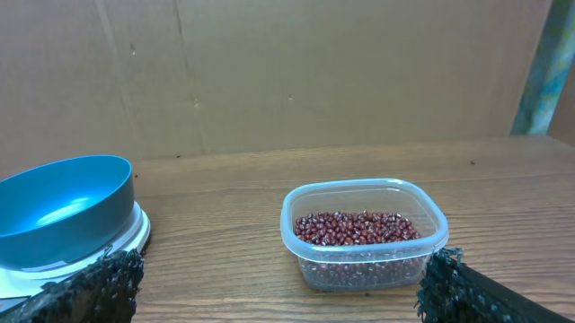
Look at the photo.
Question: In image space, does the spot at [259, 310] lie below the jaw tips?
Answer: Yes.

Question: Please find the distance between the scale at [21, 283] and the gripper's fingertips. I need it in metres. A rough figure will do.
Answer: 0.36 m.

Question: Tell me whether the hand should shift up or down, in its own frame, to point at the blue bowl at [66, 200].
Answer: Down.

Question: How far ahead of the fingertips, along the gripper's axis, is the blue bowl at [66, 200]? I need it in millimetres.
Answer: 261 mm.

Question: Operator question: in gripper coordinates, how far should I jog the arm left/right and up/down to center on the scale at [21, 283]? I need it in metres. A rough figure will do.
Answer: Left by 0.28 m, then down by 0.17 m.

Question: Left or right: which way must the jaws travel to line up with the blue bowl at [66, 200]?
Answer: Left.

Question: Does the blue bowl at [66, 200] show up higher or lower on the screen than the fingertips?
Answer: Higher.

